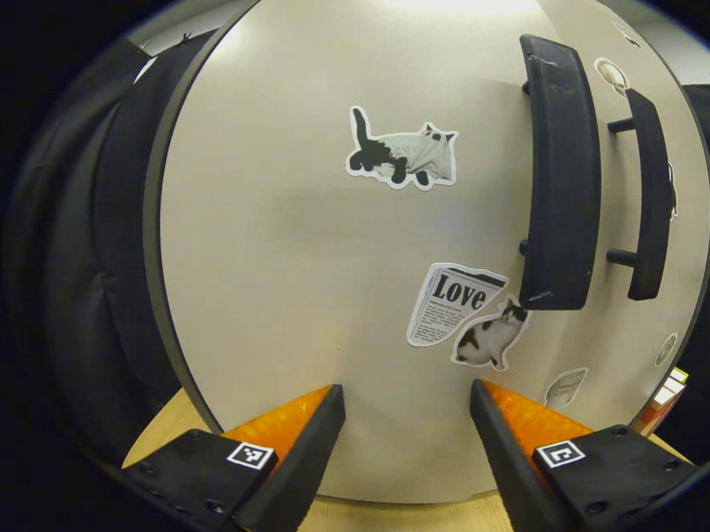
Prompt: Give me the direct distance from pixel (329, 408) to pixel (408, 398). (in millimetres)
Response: 55 mm

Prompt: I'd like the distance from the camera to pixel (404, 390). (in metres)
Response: 0.149 m

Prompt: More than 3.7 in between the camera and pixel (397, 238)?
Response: Yes

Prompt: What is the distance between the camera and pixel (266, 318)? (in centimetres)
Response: 14.6 cm

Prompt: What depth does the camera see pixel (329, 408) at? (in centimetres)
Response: 12.4 cm

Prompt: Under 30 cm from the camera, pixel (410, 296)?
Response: Yes

